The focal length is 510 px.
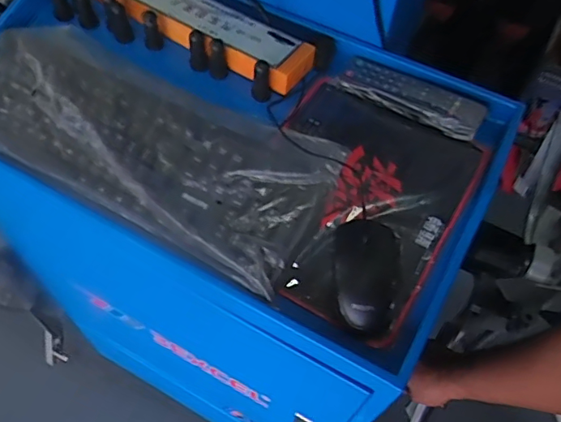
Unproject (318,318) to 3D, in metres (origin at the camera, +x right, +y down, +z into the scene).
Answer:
(0.036, 0.103, 0.487)

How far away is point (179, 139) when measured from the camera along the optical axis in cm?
54.3

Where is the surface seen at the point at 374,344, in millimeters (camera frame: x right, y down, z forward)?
(88, 125, 478)

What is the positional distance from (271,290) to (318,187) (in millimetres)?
116

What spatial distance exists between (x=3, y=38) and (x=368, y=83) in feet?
1.427

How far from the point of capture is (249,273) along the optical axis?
0.482m

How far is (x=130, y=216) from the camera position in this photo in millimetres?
517

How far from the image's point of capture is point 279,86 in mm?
585

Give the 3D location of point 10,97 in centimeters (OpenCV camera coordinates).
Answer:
(-30.6, -12.8, 57.7)

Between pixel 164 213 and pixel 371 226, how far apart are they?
0.682 ft

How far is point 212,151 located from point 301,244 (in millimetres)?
135

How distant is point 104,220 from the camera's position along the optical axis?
1.696ft

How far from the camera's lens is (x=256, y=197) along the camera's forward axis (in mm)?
515

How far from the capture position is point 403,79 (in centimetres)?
58.2

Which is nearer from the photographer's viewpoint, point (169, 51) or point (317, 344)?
point (317, 344)

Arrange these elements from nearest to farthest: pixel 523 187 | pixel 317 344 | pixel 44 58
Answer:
pixel 317 344 < pixel 44 58 < pixel 523 187

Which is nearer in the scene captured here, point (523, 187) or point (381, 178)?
point (381, 178)

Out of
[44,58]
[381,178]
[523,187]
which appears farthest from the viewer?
[523,187]

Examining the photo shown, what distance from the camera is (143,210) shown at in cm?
52.1

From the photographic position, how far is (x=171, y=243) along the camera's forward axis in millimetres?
503

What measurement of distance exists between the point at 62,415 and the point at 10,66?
0.986 m

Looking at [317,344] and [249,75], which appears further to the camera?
[249,75]

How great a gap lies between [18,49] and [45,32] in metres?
0.038
